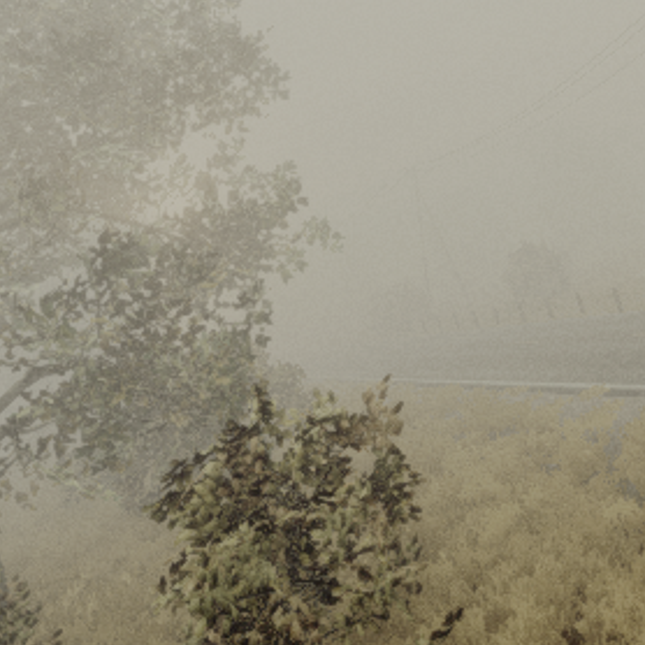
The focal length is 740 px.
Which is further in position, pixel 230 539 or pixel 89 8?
pixel 89 8

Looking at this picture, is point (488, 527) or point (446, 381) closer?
point (488, 527)

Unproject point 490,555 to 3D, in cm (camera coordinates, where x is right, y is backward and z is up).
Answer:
(218, -963, -284)

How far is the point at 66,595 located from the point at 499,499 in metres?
8.15

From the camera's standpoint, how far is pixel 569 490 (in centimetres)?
1092

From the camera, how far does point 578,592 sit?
876 cm

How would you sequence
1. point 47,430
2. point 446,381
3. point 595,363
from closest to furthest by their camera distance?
point 595,363 < point 446,381 < point 47,430

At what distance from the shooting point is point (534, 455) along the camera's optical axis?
13128mm

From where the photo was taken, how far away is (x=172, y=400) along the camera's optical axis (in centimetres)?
1381

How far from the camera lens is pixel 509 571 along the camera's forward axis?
9.10 metres

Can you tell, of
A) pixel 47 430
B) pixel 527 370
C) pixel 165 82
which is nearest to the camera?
pixel 165 82

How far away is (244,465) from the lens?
8.13m

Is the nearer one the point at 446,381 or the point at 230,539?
the point at 230,539

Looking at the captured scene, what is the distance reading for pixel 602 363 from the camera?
60.5ft

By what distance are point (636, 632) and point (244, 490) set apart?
4.20 meters

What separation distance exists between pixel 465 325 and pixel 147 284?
31.9m

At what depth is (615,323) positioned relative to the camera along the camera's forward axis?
23651 mm

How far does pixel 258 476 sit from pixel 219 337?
15.0ft

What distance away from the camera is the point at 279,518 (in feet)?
25.8

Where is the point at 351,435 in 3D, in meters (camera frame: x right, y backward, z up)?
(0.37, -8.03, -1.10)
